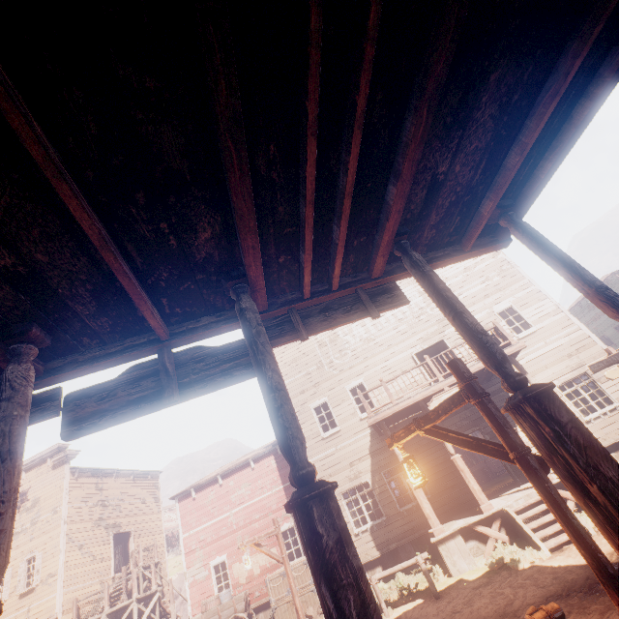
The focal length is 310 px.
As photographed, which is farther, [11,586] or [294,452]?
[11,586]

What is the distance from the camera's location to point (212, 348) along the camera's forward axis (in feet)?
11.7

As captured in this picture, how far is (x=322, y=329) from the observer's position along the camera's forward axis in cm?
369

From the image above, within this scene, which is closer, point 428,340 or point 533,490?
point 533,490

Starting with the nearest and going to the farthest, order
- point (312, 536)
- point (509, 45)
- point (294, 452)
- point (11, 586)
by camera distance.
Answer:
point (312, 536) < point (294, 452) < point (509, 45) < point (11, 586)

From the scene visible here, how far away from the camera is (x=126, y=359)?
134 inches

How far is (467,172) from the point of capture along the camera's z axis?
137 inches

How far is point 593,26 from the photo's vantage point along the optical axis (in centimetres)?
249

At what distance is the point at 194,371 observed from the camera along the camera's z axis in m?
3.38

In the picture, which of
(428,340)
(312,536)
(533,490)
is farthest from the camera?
(428,340)

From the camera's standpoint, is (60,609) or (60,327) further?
(60,609)

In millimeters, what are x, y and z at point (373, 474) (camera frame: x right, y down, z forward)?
(2752, 7056, 13242)

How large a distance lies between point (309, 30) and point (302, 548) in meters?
19.0

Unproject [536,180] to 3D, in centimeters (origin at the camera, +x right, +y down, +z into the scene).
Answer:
(284, -162, 388)

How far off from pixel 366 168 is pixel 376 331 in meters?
13.9

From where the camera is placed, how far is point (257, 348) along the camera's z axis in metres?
2.76

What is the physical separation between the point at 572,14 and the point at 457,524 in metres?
11.8

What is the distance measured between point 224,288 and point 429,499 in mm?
13130

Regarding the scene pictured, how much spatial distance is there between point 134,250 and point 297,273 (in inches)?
66.9

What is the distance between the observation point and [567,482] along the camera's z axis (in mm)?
2332

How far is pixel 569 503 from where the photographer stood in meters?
8.98

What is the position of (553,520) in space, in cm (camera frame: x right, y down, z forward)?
(695, 602, 881)

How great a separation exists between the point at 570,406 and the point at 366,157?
14645mm
